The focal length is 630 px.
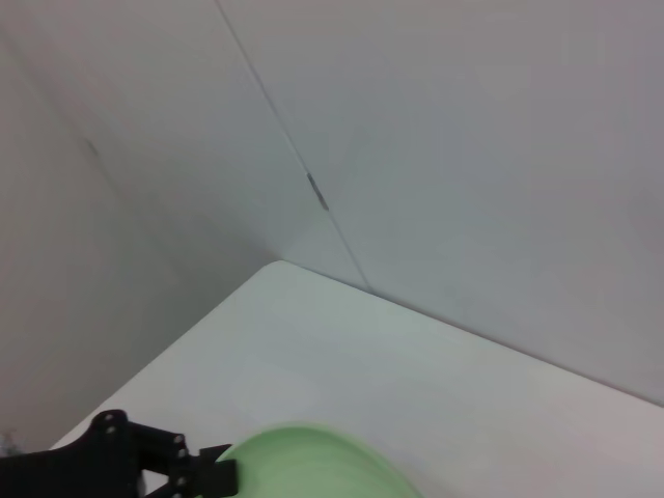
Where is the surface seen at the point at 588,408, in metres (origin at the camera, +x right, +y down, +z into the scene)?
(0.192, 0.121, 0.487)

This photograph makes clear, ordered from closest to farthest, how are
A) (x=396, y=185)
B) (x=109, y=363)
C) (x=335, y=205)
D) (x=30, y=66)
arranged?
(x=396, y=185)
(x=335, y=205)
(x=30, y=66)
(x=109, y=363)

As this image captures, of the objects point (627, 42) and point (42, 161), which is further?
point (42, 161)

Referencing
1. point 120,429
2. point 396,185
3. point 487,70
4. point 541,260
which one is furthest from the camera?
point 396,185

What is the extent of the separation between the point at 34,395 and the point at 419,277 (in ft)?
3.732

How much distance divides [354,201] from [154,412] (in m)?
0.344

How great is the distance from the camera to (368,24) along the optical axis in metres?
0.423

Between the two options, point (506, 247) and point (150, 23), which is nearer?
point (506, 247)

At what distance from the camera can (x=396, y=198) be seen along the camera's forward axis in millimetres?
544

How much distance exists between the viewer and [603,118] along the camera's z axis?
13.32 inches

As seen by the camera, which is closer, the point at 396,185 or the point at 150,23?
the point at 396,185

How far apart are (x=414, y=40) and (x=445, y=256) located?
0.208m

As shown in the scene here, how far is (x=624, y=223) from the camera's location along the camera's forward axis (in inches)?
14.81

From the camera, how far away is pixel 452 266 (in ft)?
1.810

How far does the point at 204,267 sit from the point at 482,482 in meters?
0.869

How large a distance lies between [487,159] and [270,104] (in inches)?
9.85

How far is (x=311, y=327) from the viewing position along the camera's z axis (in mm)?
721

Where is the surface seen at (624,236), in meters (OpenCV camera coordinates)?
(0.172, -0.009, 0.383)

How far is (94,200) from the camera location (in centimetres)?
138.7

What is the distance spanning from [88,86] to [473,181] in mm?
758

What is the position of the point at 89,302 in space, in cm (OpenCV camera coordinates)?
(-56.7, 11.8, 144.1)

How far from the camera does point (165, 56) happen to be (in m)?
0.703

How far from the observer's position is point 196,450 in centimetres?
63.9
